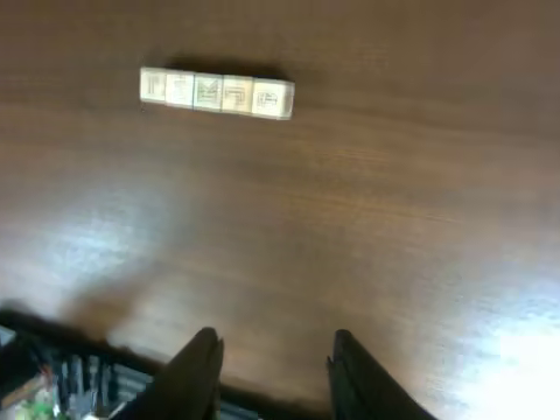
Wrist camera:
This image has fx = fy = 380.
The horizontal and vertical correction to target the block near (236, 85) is 4 cm to the left and 3 cm up.
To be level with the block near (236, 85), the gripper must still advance 28 cm.
